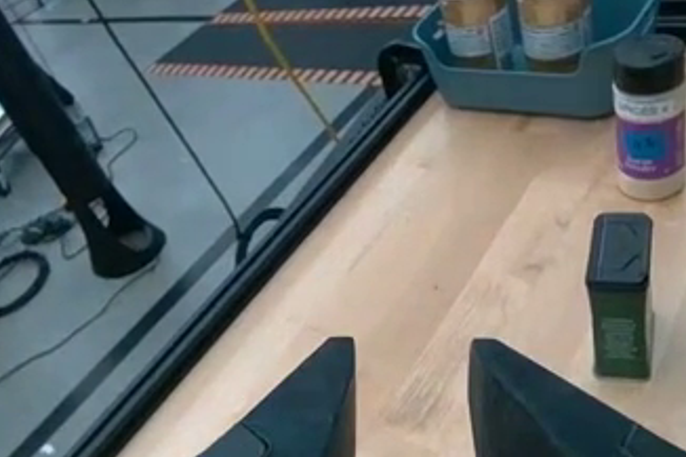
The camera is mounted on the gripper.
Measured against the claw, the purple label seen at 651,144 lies right.
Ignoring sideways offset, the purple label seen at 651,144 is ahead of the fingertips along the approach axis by 36.9 cm.
